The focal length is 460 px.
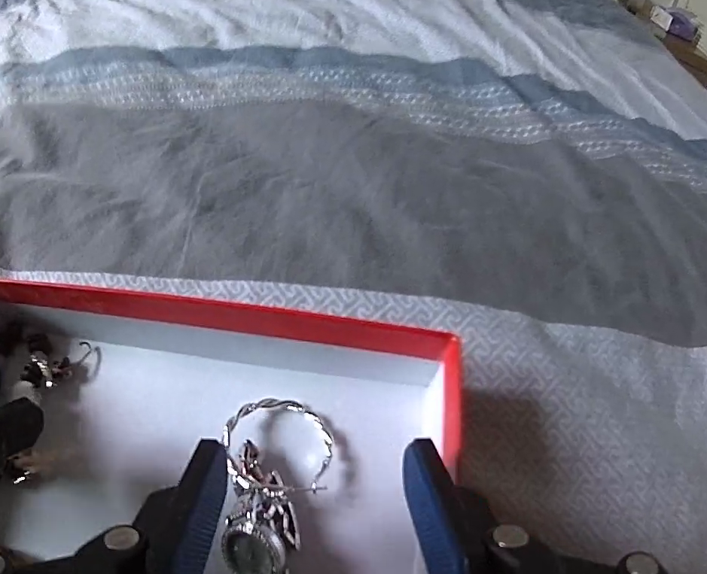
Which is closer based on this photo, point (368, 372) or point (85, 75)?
point (368, 372)

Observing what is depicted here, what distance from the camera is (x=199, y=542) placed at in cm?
8.2

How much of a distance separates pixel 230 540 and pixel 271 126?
0.23 m

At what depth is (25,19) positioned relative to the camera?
1.485ft

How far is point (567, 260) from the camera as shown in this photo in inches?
8.74

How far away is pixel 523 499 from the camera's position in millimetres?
148

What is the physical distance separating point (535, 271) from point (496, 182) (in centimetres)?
6.7

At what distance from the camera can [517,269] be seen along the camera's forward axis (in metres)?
0.21

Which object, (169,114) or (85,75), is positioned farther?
(85,75)

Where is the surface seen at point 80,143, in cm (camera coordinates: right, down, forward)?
(-17.4, -9.8, 25.4)

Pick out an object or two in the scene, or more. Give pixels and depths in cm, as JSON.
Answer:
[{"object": "watch", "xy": [257, 545], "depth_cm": 12.9}]

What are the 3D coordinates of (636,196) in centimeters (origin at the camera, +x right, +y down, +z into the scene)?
(19.4, -6.5, 27.0)

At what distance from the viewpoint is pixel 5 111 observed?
28.1 centimetres

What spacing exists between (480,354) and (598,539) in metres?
0.09

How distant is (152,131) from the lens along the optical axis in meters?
0.26

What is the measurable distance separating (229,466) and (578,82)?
445 mm

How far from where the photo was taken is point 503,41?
42.0 cm

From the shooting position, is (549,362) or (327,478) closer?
(327,478)
